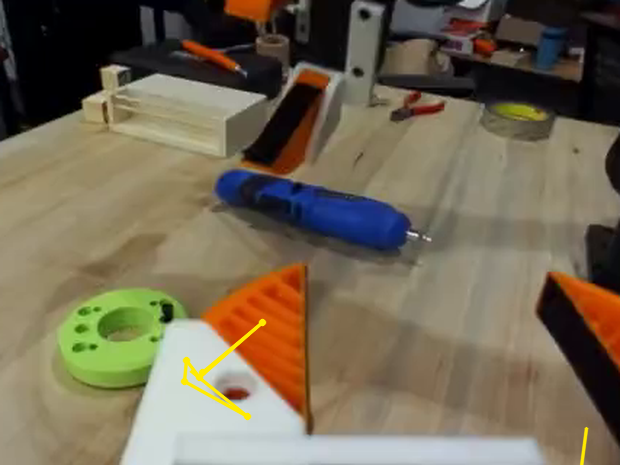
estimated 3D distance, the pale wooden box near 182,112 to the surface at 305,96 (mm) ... 390
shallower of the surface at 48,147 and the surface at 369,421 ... surface at 369,421
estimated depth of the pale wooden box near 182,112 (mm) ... 685
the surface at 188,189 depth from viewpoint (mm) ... 598
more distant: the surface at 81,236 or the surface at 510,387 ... surface at 81,236
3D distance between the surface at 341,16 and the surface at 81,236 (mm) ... 327
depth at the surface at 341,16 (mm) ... 322
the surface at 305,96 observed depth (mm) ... 337
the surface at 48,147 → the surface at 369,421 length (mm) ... 544
